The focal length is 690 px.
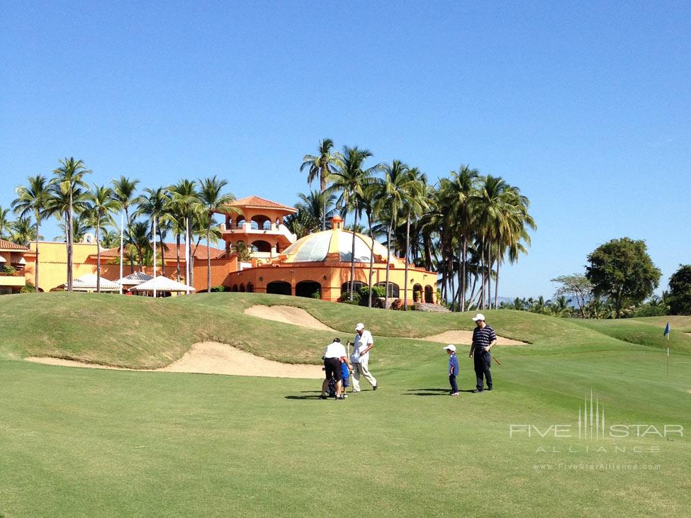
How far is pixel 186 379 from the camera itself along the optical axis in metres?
25.3

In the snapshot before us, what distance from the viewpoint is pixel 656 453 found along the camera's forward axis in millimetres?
11757

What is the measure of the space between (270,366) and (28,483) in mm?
25087

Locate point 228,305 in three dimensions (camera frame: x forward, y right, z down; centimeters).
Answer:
(5173, -873, 349)

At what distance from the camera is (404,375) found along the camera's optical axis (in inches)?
1104

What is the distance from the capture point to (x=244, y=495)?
30.1 ft

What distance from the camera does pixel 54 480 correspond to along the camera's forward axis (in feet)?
31.1

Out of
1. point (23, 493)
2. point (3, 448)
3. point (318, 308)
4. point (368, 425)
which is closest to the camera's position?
point (23, 493)

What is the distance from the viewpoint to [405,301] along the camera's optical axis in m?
71.5

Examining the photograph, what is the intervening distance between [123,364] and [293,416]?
57.6 ft

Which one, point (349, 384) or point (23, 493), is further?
point (349, 384)

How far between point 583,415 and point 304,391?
9.11 m

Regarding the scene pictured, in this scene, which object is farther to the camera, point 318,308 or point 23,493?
point 318,308

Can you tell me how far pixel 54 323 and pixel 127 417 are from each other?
20759 millimetres

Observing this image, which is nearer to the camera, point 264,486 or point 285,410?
point 264,486

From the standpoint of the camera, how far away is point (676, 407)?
19130 mm

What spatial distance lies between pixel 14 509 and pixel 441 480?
5.58 metres

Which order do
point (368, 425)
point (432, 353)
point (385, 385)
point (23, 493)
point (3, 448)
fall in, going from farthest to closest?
point (432, 353) → point (385, 385) → point (368, 425) → point (3, 448) → point (23, 493)

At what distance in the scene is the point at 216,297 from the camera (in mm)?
54078

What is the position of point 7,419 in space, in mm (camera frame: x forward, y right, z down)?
(13523, -6587, 3135)

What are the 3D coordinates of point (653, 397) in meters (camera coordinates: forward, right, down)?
(20.54, 9.16, 4.11)

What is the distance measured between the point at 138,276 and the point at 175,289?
1118 centimetres

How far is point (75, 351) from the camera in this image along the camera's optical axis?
3145 cm
